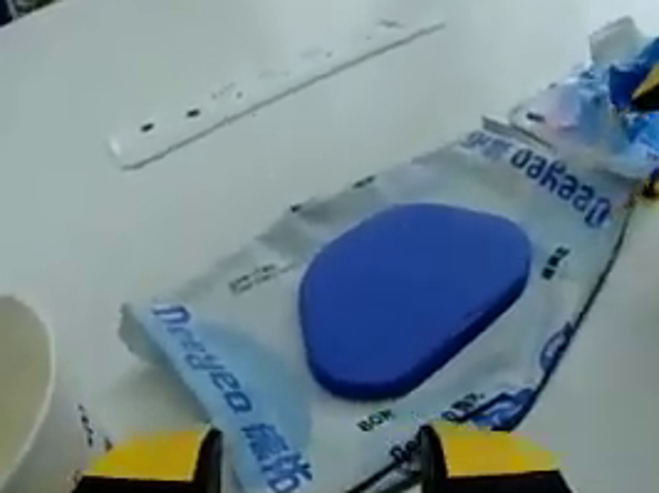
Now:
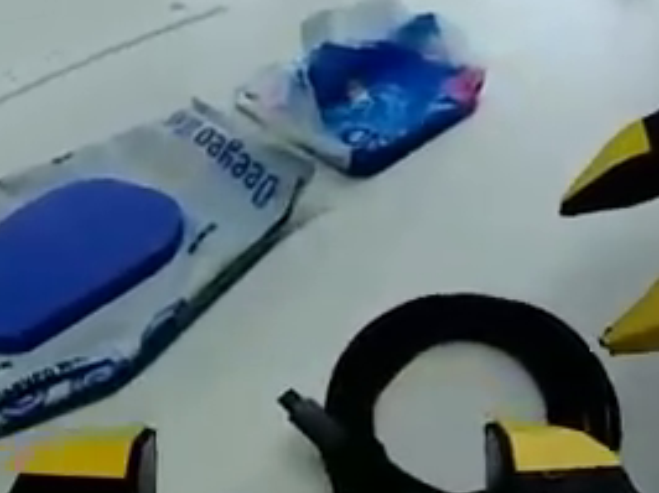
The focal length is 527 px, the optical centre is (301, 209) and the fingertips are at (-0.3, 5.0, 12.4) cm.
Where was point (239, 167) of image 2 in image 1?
[565, 189]
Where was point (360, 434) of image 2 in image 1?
out of view
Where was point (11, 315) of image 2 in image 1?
[379, 358]
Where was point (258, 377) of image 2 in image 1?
[638, 390]
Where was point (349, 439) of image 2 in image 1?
out of view
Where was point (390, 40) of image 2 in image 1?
[639, 63]
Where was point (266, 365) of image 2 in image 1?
[644, 378]
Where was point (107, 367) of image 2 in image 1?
[506, 402]
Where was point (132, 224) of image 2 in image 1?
[484, 250]
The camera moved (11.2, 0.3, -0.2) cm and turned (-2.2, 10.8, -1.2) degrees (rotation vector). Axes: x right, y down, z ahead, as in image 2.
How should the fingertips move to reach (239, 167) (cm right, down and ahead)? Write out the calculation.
Same point in image 1: (565, 189)
Lens distortion: too large to triangulate
Estimated depth ~ 25.1 cm
Right of the camera = (x - centre x) * depth / focal length = (239 - 301) * 25.1 / 527 = -3.0 cm
Down from the camera = (y - centre y) * depth / focal length = (167 - 209) * 25.1 / 527 = -2.0 cm
From the fingertips = (right, down, depth) - fingertips = (-3.0, -2.0, 25.1) - (-0.3, 5.0, 12.4) = (-2.7, -7.0, 12.7) cm
Between the fingers? no
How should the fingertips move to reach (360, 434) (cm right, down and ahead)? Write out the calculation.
Same point in image 1: out of view, so can't triangulate
Estimated depth ~ 15.9 cm
Right of the camera ~ 1.9 cm
Down from the camera ~ 7.3 cm
From the fingertips = (right, down, depth) - fingertips = (1.9, 7.3, 15.9) - (-0.3, 5.0, 12.4) = (2.2, 2.3, 3.5) cm
Between the fingers? no
